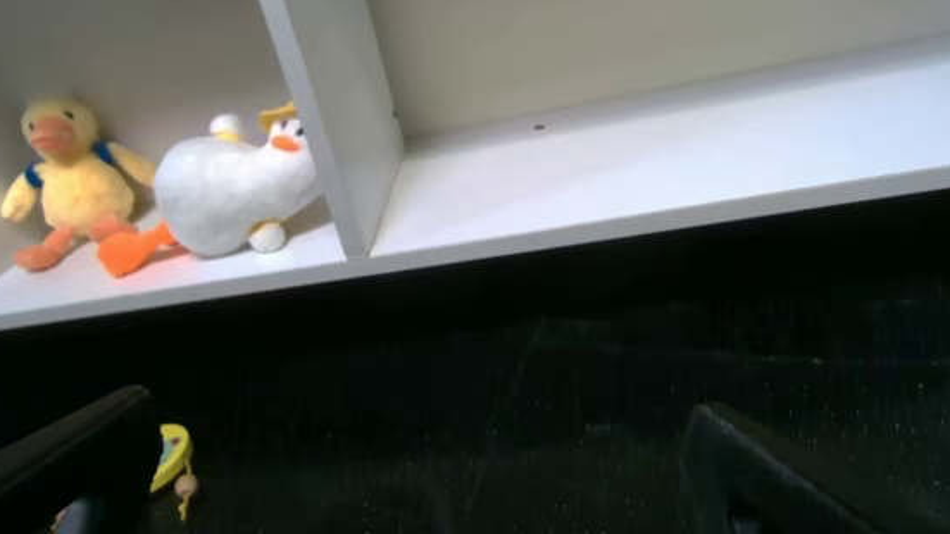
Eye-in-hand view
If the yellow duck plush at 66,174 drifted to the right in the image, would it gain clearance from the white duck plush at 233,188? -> No
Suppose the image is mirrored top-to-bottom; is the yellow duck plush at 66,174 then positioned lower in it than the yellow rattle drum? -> Yes
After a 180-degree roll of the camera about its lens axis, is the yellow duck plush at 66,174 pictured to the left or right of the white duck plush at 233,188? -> Right
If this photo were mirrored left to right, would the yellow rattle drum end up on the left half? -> No
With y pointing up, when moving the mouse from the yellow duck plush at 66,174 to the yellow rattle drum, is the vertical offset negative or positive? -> Negative
